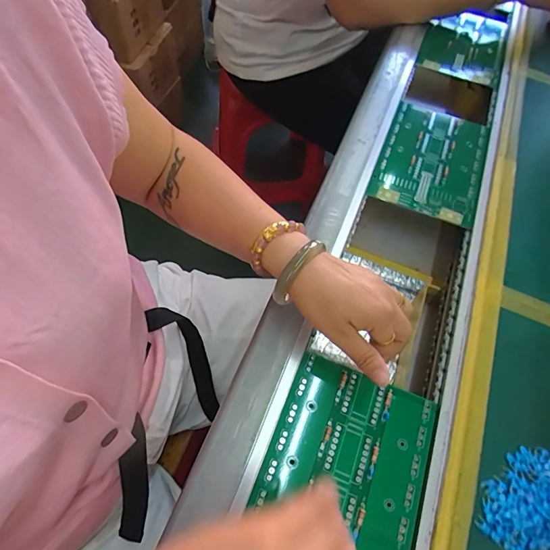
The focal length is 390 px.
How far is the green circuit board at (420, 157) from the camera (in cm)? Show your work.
Endpoints: (382, 146), (481, 179)
Real span ≈ 12.9 cm
Span in pixels = √((481 − 382)² + (179 − 146)²) = 104 px
Distance from the camera = focal length × real span ÷ span in pixels = 390 × 12.9 ÷ 104 = 48.4 cm
